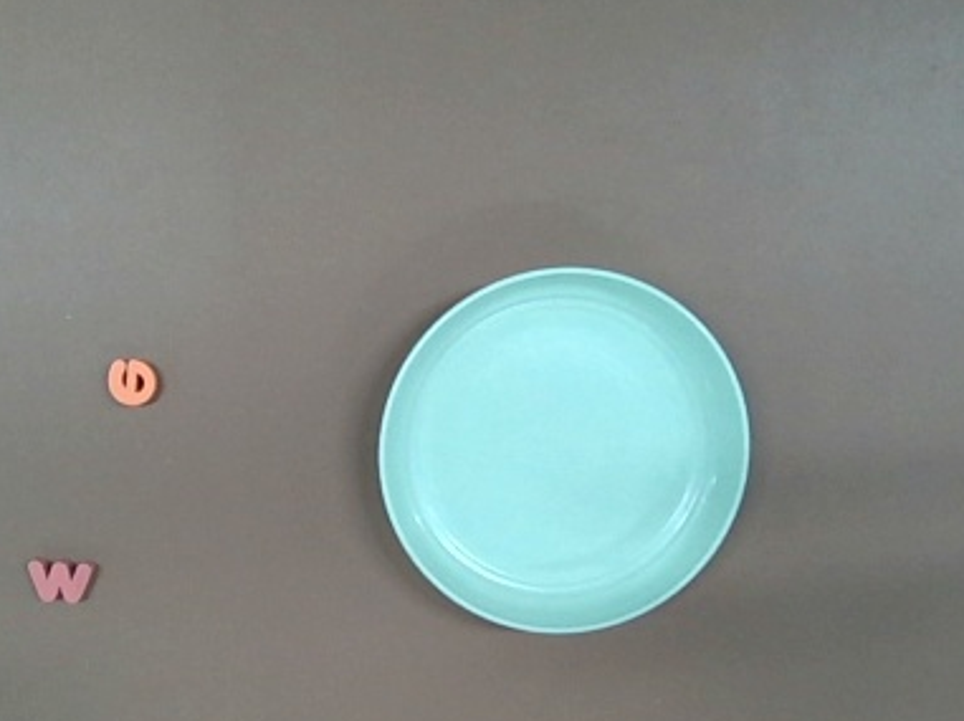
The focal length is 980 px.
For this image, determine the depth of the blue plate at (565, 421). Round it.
54 centimetres
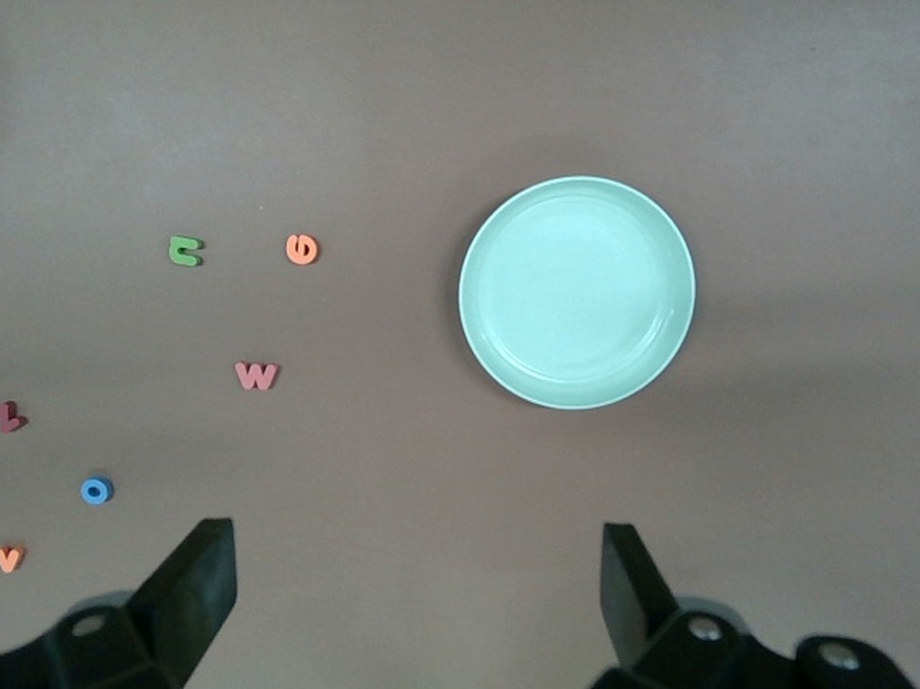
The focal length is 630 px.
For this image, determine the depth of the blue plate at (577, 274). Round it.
54 centimetres
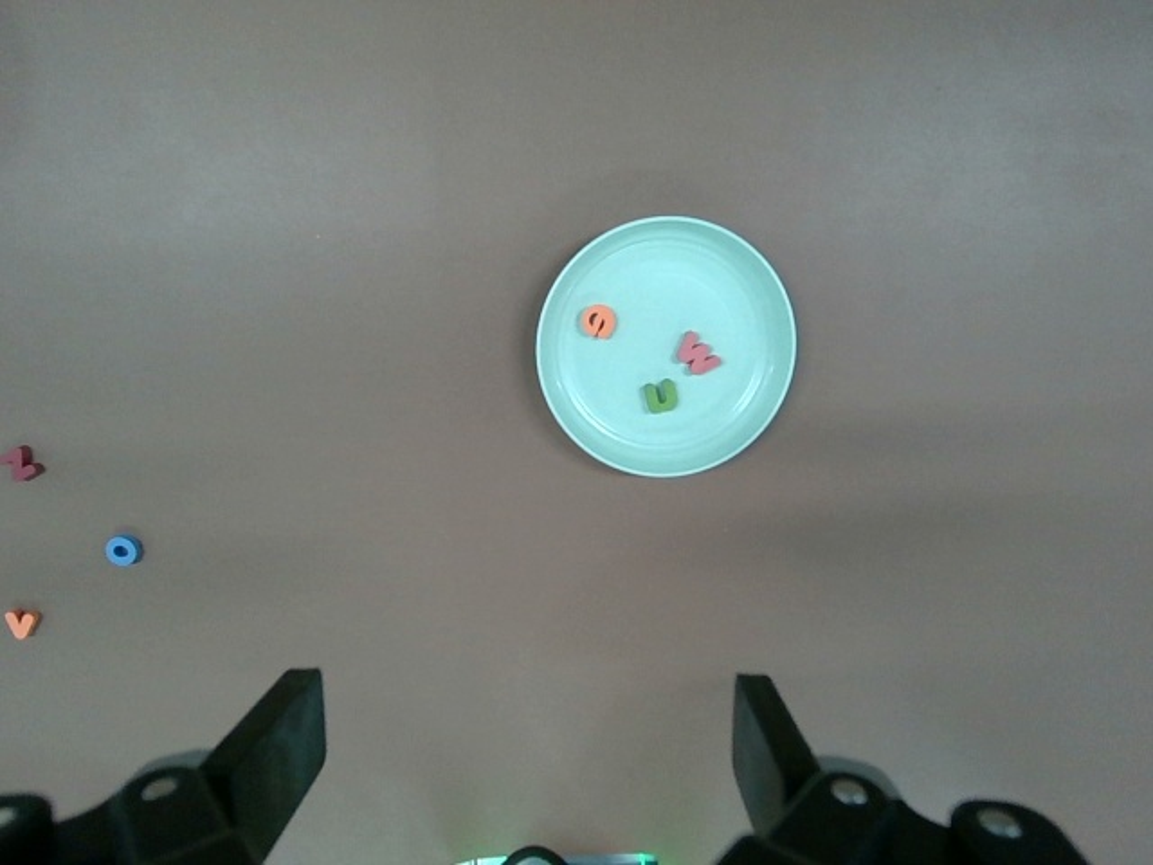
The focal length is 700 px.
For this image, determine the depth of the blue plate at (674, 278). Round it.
54 centimetres
